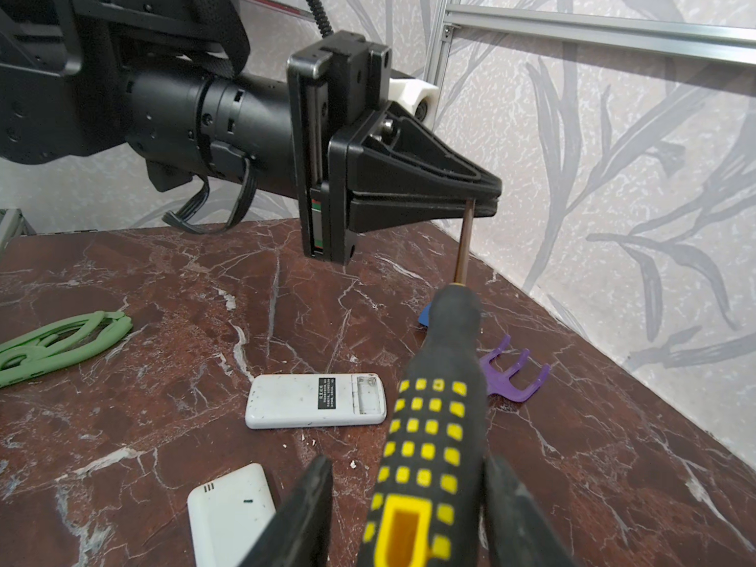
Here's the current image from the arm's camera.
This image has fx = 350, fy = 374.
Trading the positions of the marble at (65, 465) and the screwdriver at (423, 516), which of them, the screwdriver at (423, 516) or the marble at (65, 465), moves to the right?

the marble

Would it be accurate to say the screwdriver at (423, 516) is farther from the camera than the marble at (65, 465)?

no

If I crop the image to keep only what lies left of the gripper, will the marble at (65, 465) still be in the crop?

yes

